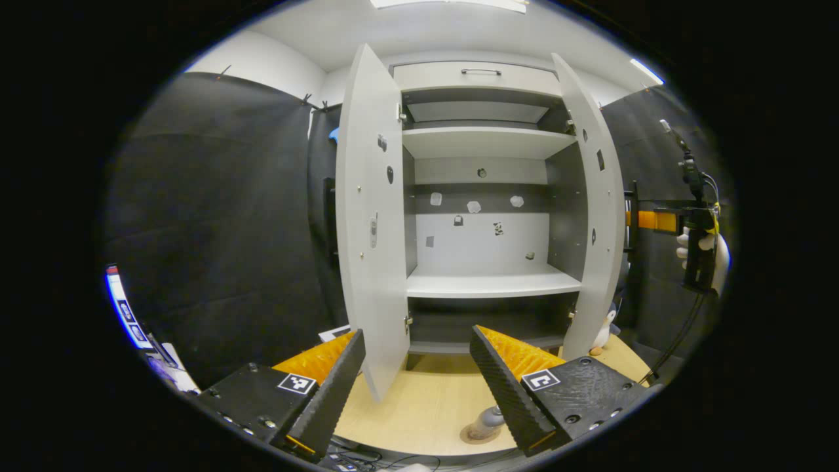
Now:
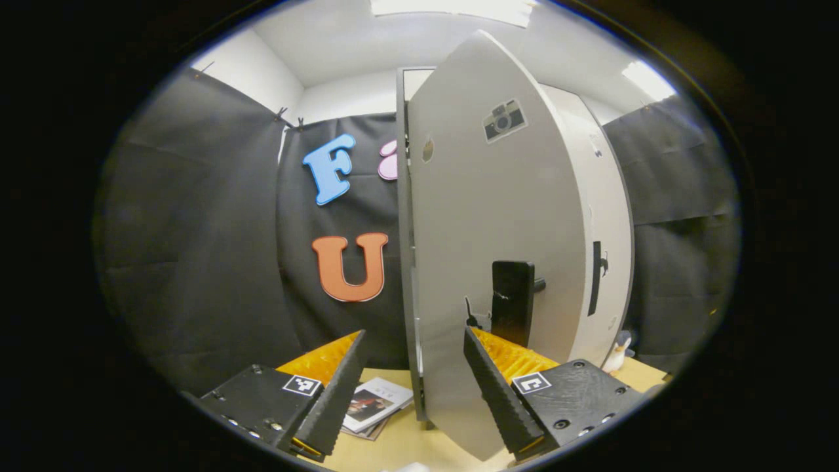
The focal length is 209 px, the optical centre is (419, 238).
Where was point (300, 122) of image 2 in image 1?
[324, 104]
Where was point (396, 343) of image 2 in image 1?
hidden
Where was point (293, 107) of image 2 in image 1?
[317, 92]
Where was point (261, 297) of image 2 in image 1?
[292, 246]
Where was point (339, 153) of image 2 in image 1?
hidden
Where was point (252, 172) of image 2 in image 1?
[286, 148]
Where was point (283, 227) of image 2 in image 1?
[313, 190]
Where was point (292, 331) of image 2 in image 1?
[315, 276]
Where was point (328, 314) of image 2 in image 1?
hidden
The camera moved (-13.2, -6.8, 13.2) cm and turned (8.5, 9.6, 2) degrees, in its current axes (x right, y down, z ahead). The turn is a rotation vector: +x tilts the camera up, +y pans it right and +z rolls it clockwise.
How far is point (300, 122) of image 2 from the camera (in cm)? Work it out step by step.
In image 1: (324, 104)
Lens distortion: too large to triangulate
Depth ≈ 76.0 cm
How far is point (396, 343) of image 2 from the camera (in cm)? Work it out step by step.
In image 1: hidden, so can't triangulate
Depth ≈ 76.2 cm
